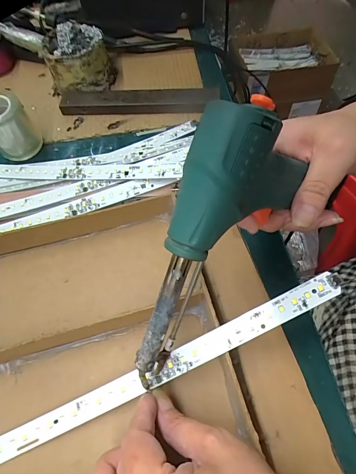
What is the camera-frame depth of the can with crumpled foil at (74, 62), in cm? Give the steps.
Edges: (42, 57), (111, 58)
Actual size across the view ~ 9.3 cm
Size in pixels = sqrt((111 - 42)**2 + (58 - 57)**2) = 69 px
Focal length ~ 300 px
Depth = focal length * actual size / size in pixels = 300 * 9.3 / 69 = 40.4 cm
